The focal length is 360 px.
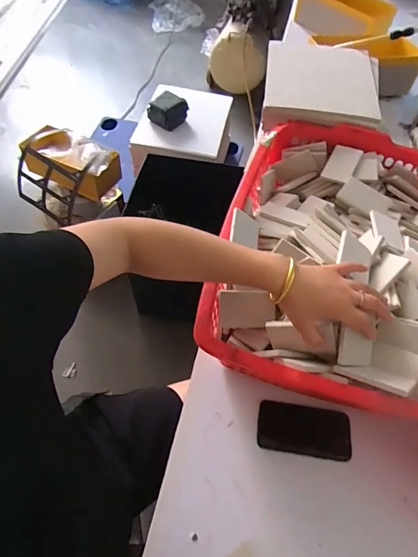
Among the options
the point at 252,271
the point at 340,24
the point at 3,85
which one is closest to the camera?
the point at 252,271

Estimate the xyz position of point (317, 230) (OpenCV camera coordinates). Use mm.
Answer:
(177, -78, 588)

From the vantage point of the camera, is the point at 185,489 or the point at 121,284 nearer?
the point at 185,489

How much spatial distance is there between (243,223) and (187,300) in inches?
35.27

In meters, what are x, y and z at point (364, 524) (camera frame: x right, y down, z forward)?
(0.227, 0.359, 0.525)

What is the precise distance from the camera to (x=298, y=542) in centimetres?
50.8

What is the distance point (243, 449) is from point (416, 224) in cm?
51.2

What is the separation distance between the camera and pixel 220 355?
0.472 metres

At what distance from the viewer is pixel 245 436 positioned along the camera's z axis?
1.893 ft

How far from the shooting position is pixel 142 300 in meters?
1.502

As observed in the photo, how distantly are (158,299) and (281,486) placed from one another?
1024mm

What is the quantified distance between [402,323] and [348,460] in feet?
0.773

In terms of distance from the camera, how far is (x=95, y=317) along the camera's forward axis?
1567mm

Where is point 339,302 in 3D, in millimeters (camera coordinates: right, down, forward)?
(162, 29, 447)

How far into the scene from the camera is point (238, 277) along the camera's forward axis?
18.08 inches

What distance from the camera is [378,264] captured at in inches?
21.97

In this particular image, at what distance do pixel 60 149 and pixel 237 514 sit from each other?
1248 millimetres

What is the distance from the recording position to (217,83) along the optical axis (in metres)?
2.258

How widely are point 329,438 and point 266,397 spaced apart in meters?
0.117

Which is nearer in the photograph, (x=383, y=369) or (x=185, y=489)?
(x=383, y=369)

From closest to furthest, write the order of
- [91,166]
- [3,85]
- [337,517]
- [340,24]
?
[337,517] < [91,166] < [340,24] < [3,85]

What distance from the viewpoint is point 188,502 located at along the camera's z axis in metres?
0.524

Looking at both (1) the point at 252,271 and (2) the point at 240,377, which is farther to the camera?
(2) the point at 240,377
